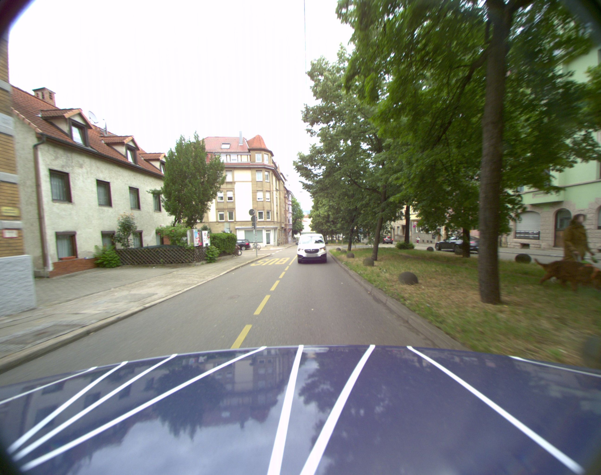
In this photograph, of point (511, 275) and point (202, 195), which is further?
point (202, 195)

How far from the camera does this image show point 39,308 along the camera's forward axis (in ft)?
18.8

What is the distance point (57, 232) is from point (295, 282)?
1209 cm

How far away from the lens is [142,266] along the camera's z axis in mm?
12474

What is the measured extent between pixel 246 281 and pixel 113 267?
9.18 metres

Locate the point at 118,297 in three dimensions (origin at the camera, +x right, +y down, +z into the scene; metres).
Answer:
(-5.73, 1.81, 6.59)

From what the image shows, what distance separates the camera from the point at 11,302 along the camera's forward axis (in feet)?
15.7

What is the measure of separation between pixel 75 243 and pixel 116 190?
412 centimetres

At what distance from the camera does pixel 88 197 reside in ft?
38.8

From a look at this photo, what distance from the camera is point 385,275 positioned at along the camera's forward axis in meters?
7.61

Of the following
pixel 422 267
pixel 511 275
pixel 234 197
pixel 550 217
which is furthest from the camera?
pixel 234 197

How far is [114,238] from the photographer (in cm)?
1240

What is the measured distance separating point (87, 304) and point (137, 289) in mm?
1707

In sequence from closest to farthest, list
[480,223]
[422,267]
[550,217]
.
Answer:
1. [480,223]
2. [422,267]
3. [550,217]

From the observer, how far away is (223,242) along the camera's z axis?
1620 cm

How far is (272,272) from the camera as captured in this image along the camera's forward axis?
34.4ft

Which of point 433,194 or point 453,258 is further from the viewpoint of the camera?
point 453,258

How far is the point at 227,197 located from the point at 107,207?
2191 centimetres

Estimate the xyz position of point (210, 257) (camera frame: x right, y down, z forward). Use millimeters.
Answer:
(-6004, 1164, 13836)

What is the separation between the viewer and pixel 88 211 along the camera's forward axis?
465 inches

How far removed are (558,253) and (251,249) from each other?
101 ft

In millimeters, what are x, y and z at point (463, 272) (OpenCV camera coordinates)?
(5837, 1162, 7592)

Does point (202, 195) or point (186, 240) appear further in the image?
point (202, 195)
